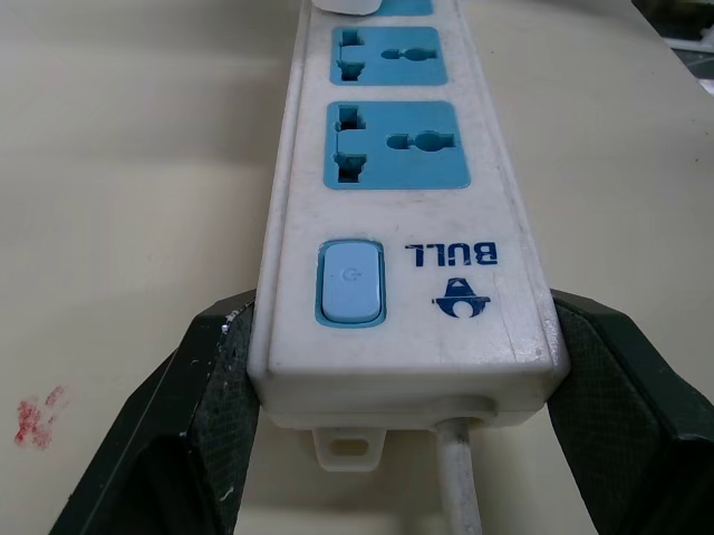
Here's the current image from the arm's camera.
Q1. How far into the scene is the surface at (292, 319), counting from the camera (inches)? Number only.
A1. 3.1

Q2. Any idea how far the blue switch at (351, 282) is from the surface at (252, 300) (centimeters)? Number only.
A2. 1.9

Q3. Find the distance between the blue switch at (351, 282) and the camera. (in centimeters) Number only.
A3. 8.1

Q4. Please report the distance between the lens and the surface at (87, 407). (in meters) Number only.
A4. 0.091

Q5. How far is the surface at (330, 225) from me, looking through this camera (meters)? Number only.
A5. 0.089

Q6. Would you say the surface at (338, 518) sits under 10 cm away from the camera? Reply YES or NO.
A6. YES

